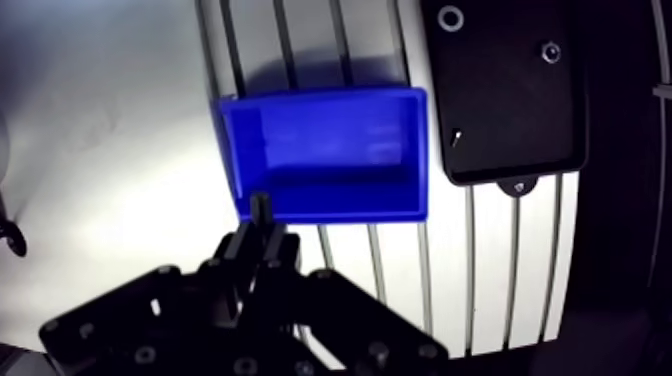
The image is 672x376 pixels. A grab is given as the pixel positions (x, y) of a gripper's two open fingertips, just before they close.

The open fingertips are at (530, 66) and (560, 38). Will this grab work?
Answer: Yes

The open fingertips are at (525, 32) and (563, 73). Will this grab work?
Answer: Yes

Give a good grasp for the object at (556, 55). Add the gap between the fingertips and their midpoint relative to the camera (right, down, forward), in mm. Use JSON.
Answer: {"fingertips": [[545, 29], [546, 73]], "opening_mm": 41, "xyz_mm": [195, -134, 292]}

